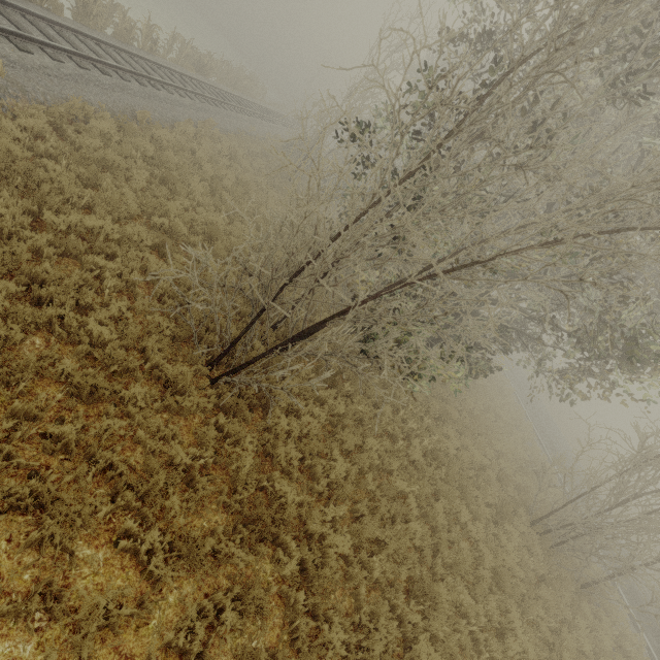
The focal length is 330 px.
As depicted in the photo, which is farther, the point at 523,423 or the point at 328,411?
the point at 523,423

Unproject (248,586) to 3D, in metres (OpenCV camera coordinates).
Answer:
(-1.15, 3.58, 4.61)

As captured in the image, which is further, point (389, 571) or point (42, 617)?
point (389, 571)

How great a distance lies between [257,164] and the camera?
1794 centimetres

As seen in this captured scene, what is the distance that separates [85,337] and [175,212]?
196 inches

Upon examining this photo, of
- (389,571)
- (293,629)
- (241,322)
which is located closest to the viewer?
(293,629)

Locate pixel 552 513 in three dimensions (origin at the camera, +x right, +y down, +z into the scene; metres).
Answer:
(7.86, 6.47, 11.67)

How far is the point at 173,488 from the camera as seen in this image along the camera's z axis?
475 centimetres

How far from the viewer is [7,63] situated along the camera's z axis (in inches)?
320

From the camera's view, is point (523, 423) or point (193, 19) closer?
point (523, 423)

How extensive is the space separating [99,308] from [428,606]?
870cm

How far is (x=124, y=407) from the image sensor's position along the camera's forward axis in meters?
5.31

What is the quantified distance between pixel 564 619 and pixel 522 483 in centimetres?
456

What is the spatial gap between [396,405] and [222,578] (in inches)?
289

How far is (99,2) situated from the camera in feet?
45.3

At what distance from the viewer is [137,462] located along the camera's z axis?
493 cm

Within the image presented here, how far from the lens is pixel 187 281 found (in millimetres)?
8047

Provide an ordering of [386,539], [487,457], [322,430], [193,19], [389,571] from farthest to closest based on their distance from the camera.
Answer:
[193,19] > [487,457] > [322,430] > [386,539] > [389,571]

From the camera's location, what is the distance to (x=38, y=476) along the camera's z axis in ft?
13.0

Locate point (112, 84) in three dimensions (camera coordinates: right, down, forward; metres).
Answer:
(-7.50, -8.50, 11.40)

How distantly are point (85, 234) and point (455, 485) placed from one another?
11631 mm

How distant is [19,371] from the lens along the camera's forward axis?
176 inches
